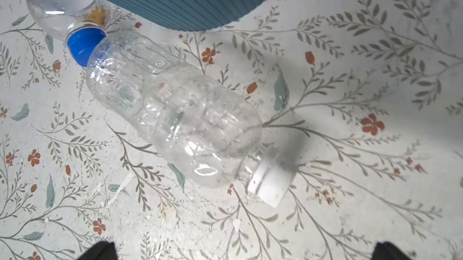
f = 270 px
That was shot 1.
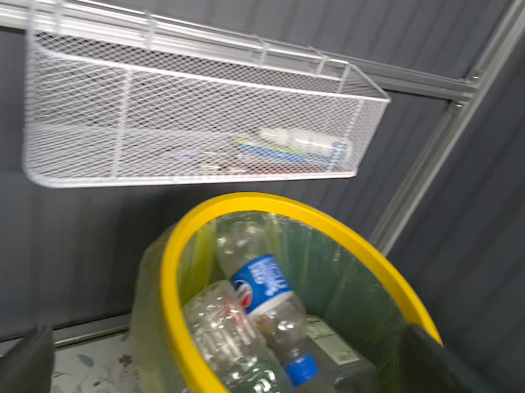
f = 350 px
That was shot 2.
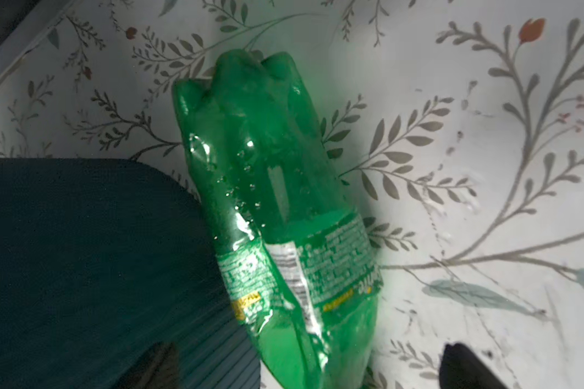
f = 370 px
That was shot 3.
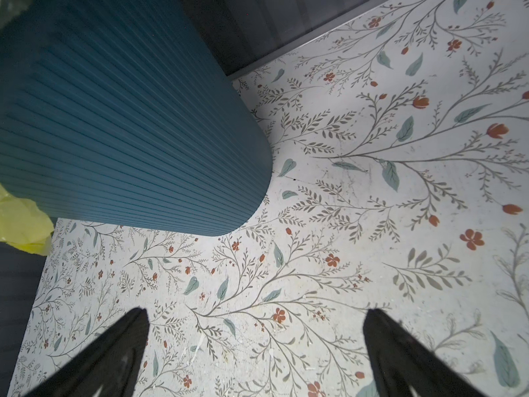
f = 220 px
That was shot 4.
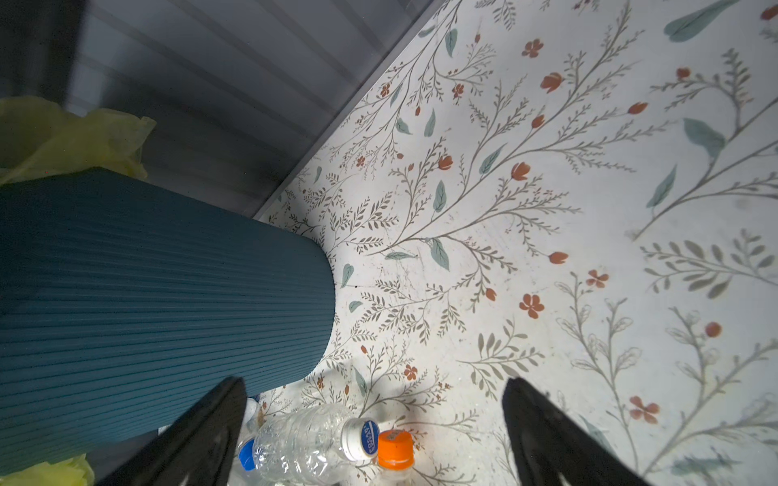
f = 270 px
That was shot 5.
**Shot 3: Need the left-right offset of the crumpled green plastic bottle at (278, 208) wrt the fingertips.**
left: 10 mm

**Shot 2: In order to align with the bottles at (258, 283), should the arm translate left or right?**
right

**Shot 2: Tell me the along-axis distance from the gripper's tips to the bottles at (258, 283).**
220 mm

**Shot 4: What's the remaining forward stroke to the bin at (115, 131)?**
82 mm

